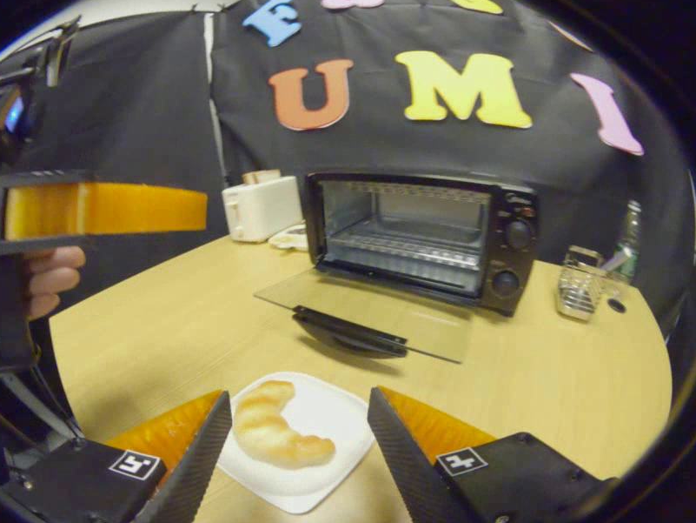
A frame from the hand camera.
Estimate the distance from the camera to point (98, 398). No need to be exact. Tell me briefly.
About 8 inches.
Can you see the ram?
no
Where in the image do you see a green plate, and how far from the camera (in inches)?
I can't spot any green plate.
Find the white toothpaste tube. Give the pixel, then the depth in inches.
I don't see the white toothpaste tube anywhere in the frame.
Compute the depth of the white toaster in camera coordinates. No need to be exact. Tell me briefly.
Around 25 inches.
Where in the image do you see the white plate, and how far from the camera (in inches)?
(328, 411), 8 inches
